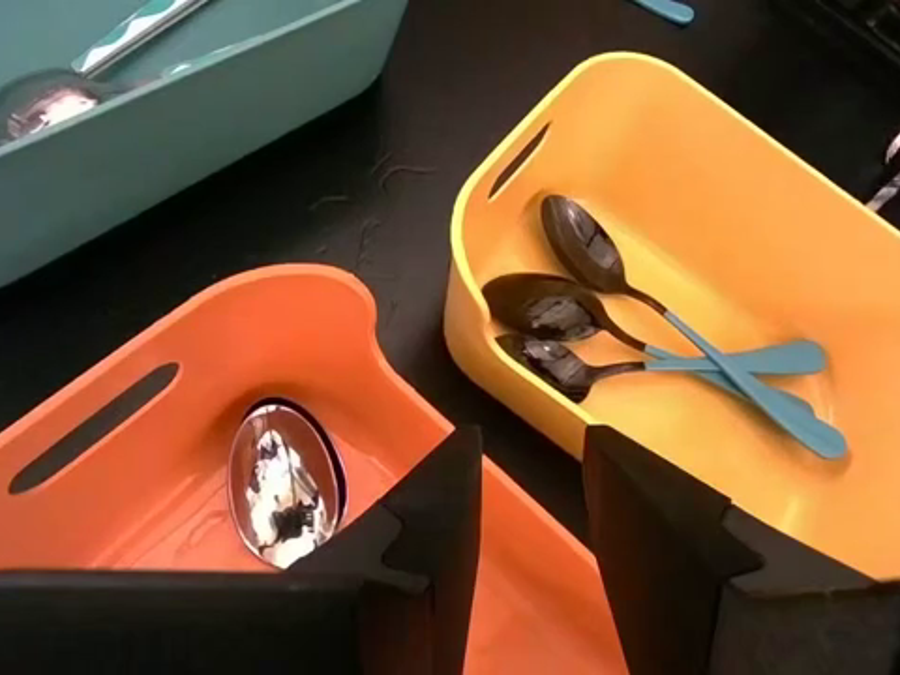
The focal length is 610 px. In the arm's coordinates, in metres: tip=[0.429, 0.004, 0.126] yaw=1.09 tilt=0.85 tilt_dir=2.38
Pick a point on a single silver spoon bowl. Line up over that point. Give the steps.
Single silver spoon bowl: at (285, 486)
Going straight down, the gripper lands at: (396, 549)
Offset right in the picture ≈ -0.042 m
Offset up in the picture ≈ 0.014 m
Picture right, in the arm's axes = (cos(yaw), sin(yaw)) = (cos(1.09), sin(1.09)) = (0.462, 0.887)
Picture up, in the arm's axes = (-sin(yaw), cos(yaw)) = (-0.887, 0.462)
Move = offset right × picture right + offset up × picture up = -0.042 × (0.462, 0.887) + 0.014 × (-0.887, 0.462) = (-0.032, -0.031) m
New position = tip + move = (0.429, 0.004) + (-0.032, -0.031) = (0.397, -0.027) m
Distance to move = √((-0.032)² + (-0.031)²) = 0.045 m
Lined up before the move (within 0.02 m)? 0.045 ≥ 0.02, so no
